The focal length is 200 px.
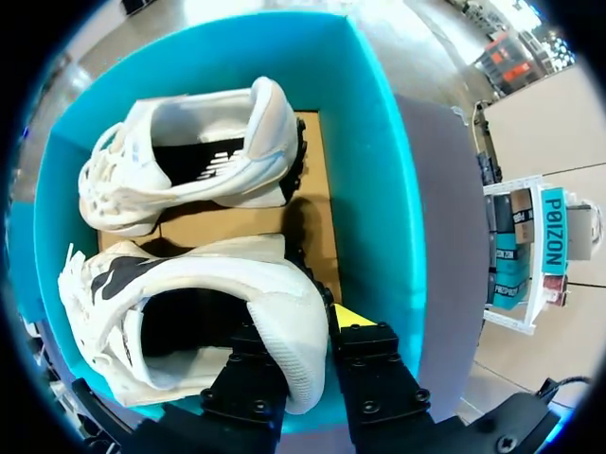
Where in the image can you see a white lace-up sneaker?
(227,274)

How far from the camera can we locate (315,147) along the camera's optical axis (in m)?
0.218

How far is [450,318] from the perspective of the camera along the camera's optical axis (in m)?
0.263

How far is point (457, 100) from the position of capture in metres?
0.283

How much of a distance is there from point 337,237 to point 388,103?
5.89 inches

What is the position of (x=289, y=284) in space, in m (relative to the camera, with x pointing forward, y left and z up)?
(0.083, 0.012, -0.022)

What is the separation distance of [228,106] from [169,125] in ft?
0.199

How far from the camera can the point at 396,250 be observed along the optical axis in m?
0.105

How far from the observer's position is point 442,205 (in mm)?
258

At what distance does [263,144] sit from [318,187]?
0.118m

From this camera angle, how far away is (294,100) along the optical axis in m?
0.190

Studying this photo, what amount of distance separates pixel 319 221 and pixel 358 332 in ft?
0.490

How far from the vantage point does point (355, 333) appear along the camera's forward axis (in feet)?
0.267

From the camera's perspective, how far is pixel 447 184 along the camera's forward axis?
0.262 metres

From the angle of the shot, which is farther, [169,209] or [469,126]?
[469,126]

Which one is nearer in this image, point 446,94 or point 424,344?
point 424,344

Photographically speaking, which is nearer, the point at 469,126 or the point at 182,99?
the point at 182,99

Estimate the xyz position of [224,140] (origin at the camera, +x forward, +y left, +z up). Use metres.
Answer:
(0.161, 0.087, 0.088)
